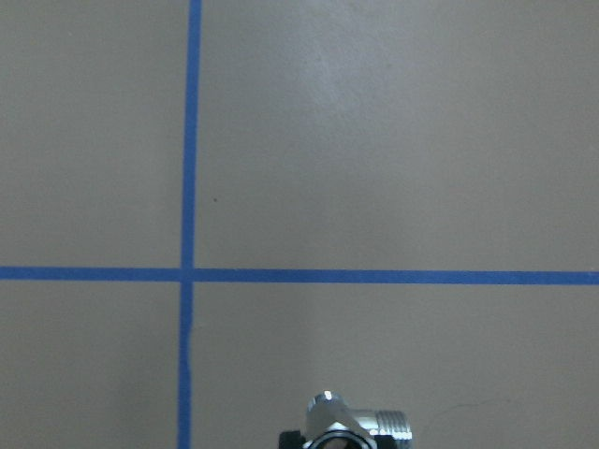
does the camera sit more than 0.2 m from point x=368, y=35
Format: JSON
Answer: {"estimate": true}
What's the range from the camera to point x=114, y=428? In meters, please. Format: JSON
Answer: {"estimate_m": 0.310}
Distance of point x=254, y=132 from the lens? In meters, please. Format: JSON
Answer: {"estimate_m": 0.329}
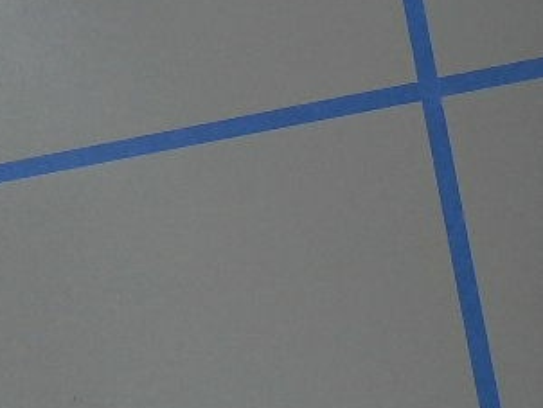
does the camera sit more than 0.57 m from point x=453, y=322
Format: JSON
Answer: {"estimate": false}
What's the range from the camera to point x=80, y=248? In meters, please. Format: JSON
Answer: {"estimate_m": 0.445}
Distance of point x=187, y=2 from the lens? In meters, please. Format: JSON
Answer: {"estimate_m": 0.440}
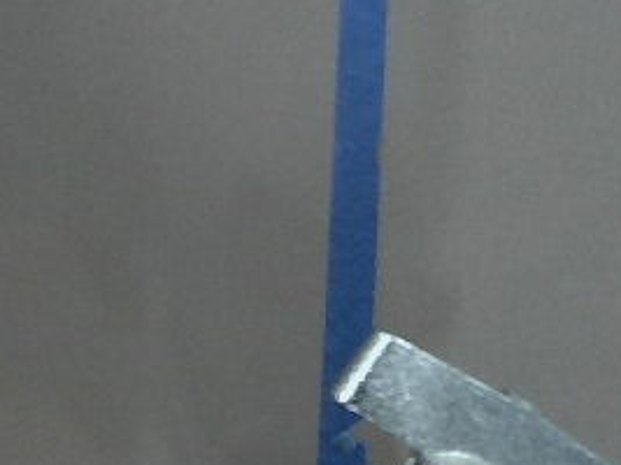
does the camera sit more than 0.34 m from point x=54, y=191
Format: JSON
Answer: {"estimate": false}
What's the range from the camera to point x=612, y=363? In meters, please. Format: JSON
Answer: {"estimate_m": 0.225}
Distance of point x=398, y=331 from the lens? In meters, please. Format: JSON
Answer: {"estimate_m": 0.225}
